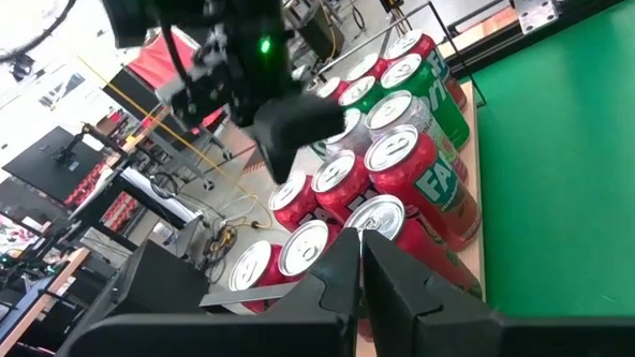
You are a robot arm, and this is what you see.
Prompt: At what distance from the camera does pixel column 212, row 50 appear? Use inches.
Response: About 10.8 in.

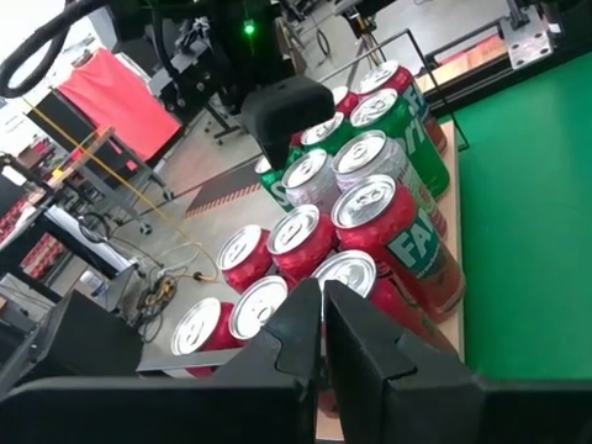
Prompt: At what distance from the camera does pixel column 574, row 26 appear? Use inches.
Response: About 20.4 in.

